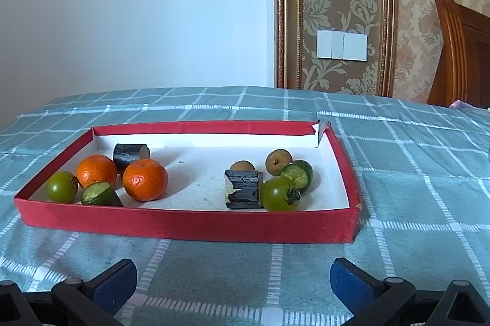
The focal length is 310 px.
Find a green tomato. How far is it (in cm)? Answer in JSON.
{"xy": [279, 195], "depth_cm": 24.9}
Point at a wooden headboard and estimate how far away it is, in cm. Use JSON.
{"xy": [475, 68], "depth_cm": 81.3}
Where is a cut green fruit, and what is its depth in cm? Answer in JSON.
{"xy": [99, 194], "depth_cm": 24.4}
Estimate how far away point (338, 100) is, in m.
0.58
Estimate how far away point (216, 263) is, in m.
0.22
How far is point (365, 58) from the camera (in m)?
0.85
